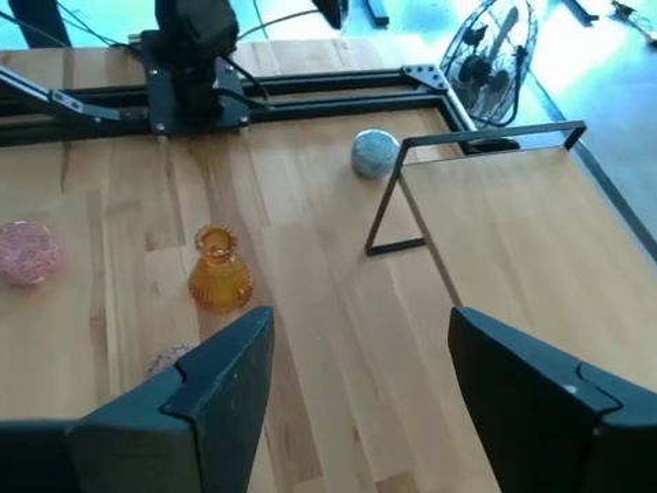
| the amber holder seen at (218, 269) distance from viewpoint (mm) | 440 |
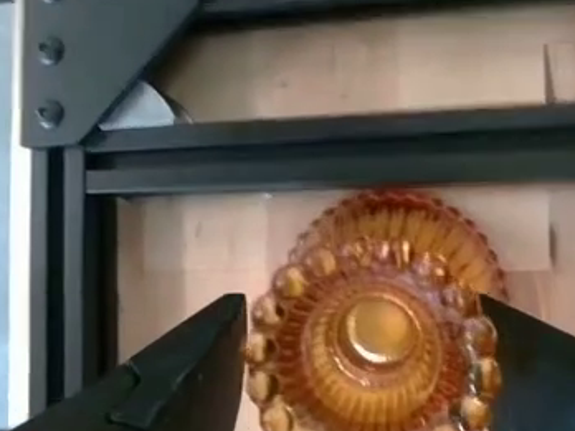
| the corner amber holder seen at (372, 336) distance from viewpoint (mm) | 96 |
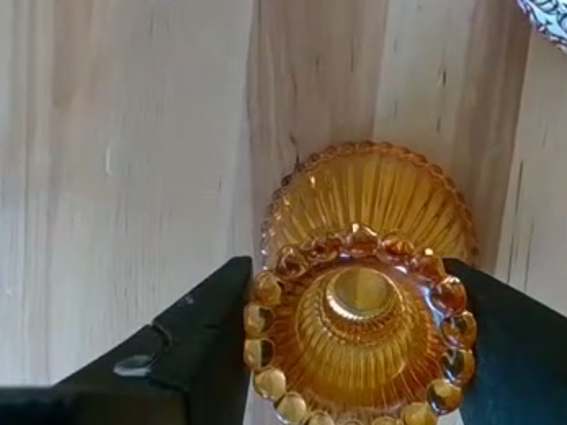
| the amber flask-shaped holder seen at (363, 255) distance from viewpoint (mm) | 90 |
